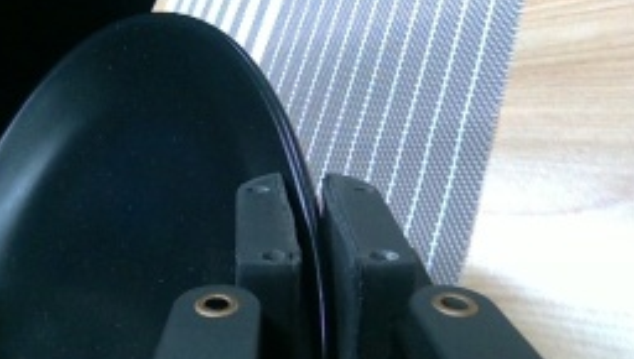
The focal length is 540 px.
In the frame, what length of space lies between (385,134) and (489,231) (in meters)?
0.067

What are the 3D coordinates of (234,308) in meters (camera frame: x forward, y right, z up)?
(0.068, -0.011, -0.017)

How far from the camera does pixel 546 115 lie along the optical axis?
0.201m

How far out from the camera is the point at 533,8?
0.731 ft

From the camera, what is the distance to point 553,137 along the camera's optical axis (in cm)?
19.6

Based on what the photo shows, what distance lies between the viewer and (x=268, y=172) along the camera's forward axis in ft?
0.422

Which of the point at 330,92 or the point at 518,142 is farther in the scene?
the point at 330,92

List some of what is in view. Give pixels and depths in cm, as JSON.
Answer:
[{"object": "plate", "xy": [117, 214], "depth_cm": 19.2}]

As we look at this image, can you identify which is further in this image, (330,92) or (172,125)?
(330,92)

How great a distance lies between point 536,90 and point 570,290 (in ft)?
0.248

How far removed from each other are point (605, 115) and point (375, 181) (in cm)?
8.7

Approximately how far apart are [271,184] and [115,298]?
0.111 metres

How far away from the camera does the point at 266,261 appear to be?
0.076 m

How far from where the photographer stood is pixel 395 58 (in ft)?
0.843

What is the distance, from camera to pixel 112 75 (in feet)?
0.649

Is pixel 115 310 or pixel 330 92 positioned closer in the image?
pixel 115 310

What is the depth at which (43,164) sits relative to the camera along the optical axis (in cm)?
21.7

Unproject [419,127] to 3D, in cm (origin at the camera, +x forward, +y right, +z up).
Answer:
(23.2, 4.2, 2.2)
